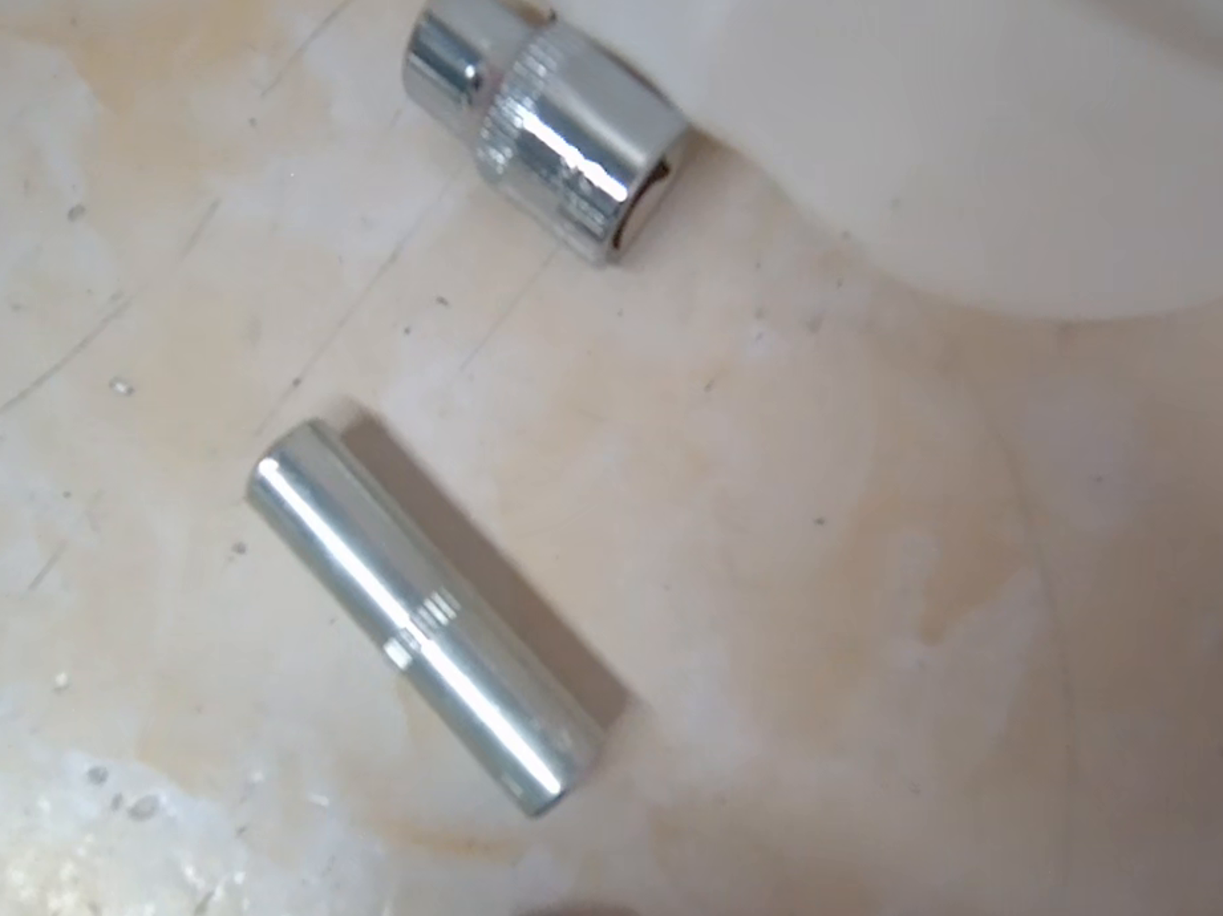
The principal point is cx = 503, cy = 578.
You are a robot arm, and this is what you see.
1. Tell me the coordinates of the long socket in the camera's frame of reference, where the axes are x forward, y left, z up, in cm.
(9.5, 0.8, -0.5)
